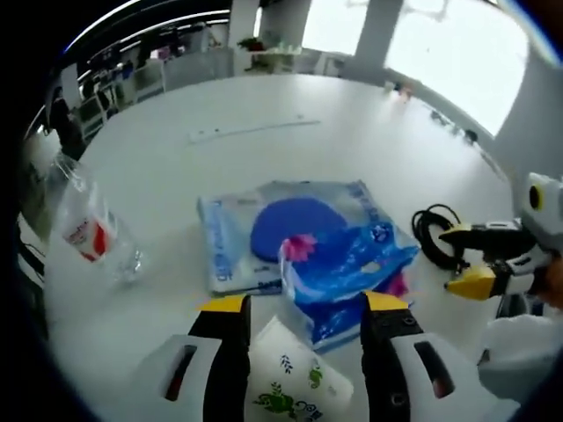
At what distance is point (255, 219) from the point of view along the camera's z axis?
20.0cm

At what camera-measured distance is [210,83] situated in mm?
585

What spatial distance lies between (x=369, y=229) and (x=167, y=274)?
226 millimetres

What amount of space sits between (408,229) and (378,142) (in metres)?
0.24

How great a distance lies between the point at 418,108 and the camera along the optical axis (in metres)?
0.86

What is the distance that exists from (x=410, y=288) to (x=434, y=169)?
1.137 feet

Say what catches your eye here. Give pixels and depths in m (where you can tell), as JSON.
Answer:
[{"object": "white paper cup", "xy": [295, 382]}, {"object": "clear water bottle", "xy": [84, 233]}, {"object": "big white round table", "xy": [352, 149], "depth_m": 0.342}, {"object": "thin white strip", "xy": [255, 130], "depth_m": 0.339}, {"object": "coiled black cable", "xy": [435, 237]}]

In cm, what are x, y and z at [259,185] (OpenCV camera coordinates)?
(-5.6, -4.3, 25.0)

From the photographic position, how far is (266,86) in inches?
22.06

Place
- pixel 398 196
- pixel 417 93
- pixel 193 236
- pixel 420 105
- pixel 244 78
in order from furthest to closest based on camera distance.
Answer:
1. pixel 417 93
2. pixel 420 105
3. pixel 244 78
4. pixel 398 196
5. pixel 193 236

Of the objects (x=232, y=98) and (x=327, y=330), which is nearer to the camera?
(x=327, y=330)

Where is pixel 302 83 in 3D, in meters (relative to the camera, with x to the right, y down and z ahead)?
(0.008, -0.549, 0.637)

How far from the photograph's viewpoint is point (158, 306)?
0.439ft

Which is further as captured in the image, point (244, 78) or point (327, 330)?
point (244, 78)

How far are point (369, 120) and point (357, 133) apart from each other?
13.5 centimetres

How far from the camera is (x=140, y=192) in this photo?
211 millimetres

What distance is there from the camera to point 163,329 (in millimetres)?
121

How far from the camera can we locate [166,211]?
202 mm
